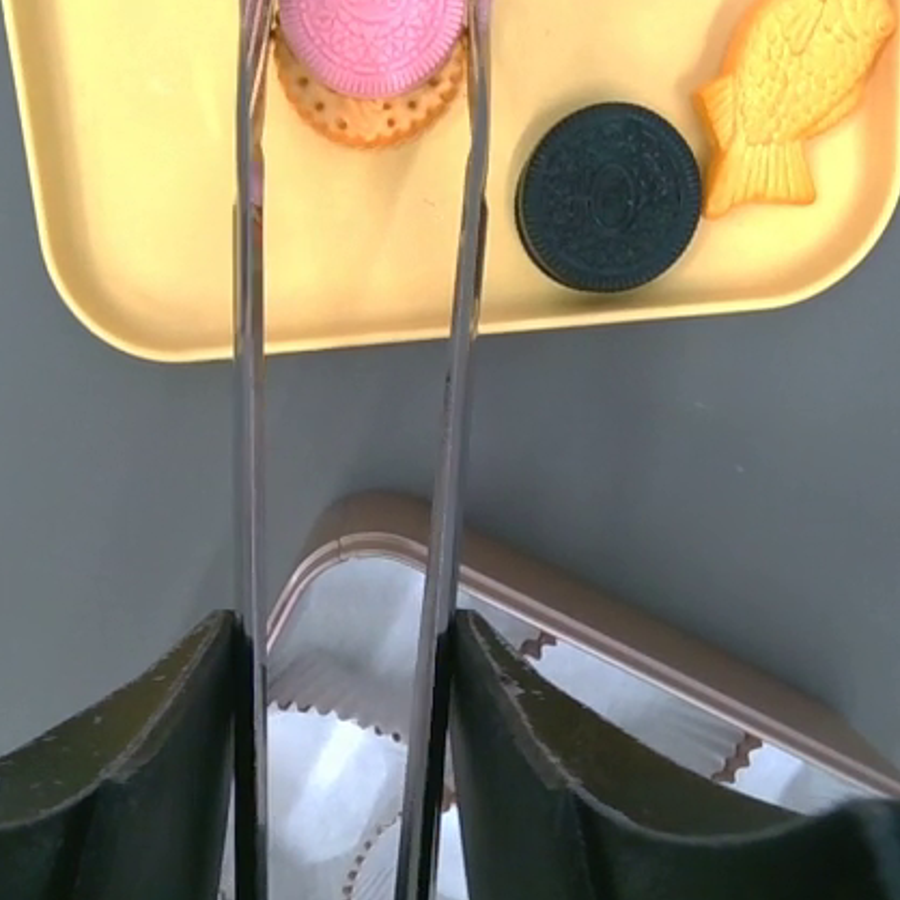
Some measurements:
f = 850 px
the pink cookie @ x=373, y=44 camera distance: 20.0 centimetres
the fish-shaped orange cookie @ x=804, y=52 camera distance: 19.8 centimetres
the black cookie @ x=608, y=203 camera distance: 21.2 centimetres
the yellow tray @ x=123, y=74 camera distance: 22.0 centimetres
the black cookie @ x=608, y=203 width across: 4.6 centimetres
